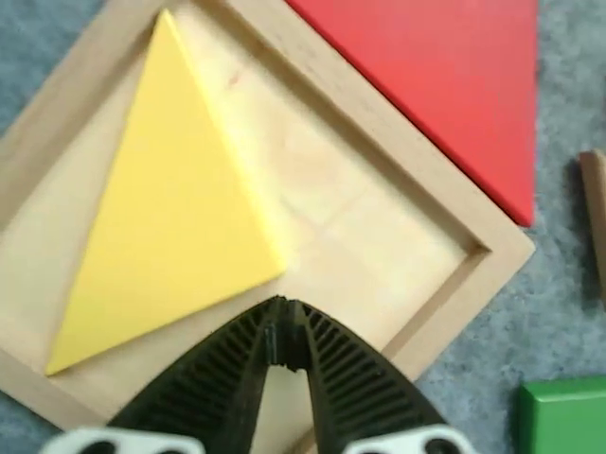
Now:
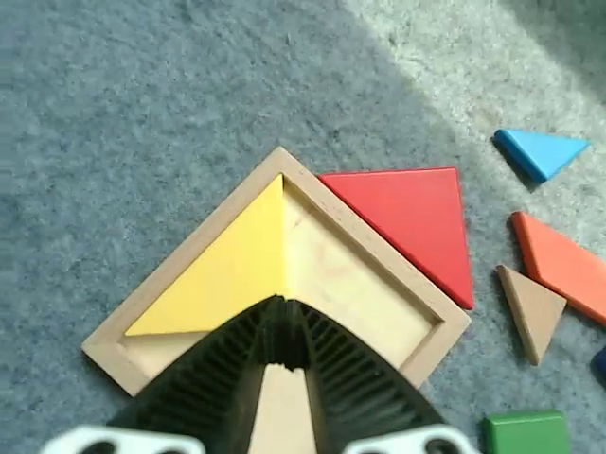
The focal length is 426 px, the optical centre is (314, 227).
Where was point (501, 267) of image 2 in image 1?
[590, 155]
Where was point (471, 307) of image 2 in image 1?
[528, 224]
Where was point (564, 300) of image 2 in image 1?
out of view
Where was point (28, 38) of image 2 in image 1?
out of view
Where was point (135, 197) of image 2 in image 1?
out of view
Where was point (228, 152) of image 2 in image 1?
out of view
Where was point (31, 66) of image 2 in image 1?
out of view
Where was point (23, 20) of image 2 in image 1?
out of view
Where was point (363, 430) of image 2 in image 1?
on the gripper
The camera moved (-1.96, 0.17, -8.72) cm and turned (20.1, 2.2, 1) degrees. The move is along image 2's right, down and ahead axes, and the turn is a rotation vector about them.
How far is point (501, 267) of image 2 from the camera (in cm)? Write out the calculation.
Same point in image 1: (590, 155)
Lens distortion: small
With the camera's turn undone = (590, 155) rotated by (-20.1, -2.2, -1) degrees = (568, 301)
Shift in x = 568 - 501 = 67 px
Pixels from centre = 568 - 314 = 254 px
Depth = (focal length * move right - pixels from centre * move ahead) / shift = (426 * (-1.96) - 254 * (-8.72)) / 67 = (-834.96 - (-2214.88)) / 67 = 1379.92 / 67 = 20.6 cm
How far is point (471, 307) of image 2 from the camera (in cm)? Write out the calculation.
Same point in image 1: (528, 224)
Lens distortion: small
With the camera's turn undone = (528, 224) rotated by (-20.1, -2.2, -1) degrees = (521, 374)
Shift in y = 374 - 307 = 67 px
Pixels from centre = 374 - 227 = 147 px
Depth = (focal length * move down - pixels from centre * move ahead) / shift = (426 * 0.17 - 147 * (-8.72)) / 67 = (72.42 - (-1281.84)) / 67 = 1354.26 / 67 = 20.2 cm
